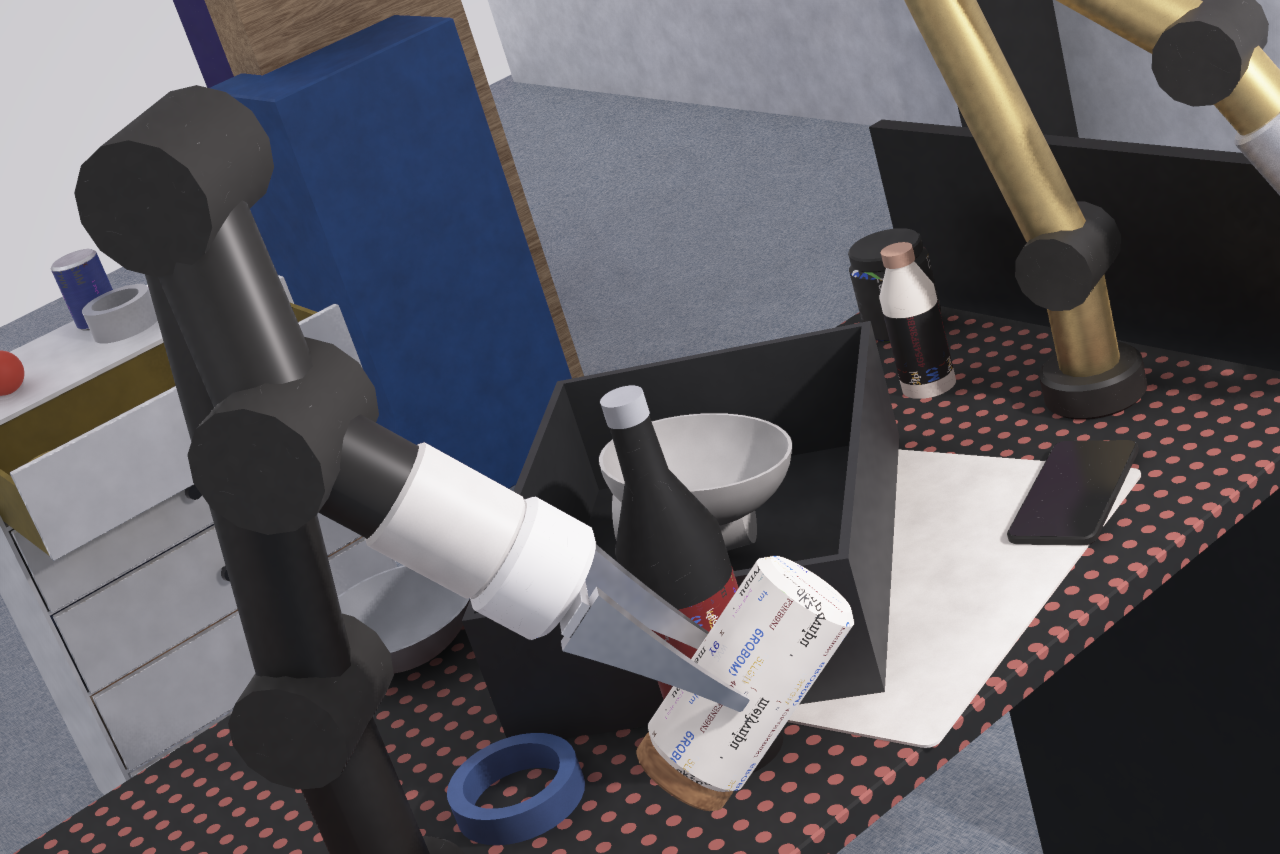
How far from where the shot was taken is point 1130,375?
1704 mm

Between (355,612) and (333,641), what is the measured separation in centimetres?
49.5

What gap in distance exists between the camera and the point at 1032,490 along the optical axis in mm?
1619

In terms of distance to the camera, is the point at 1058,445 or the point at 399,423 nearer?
the point at 1058,445

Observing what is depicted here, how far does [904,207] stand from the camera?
2.05m

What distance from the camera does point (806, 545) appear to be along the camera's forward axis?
5.424 ft

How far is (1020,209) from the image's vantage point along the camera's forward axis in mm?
1663

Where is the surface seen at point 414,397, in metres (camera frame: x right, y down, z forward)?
(-0.429, -0.056, 3.666)

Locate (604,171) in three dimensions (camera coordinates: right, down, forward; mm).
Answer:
(-100, -722, 5453)

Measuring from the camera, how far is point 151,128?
1.06 meters

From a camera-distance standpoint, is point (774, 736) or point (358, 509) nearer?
point (358, 509)

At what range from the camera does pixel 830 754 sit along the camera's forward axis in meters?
1.40

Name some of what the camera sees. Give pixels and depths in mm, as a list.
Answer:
- bowl (717, 460): 1647 mm
- phone (1073, 493): 1596 mm

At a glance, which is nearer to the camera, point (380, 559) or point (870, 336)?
point (870, 336)

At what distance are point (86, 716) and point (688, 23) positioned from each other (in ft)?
10.58

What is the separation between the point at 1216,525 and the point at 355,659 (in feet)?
2.32

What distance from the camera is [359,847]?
1.29 meters

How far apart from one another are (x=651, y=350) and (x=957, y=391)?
243.7 centimetres
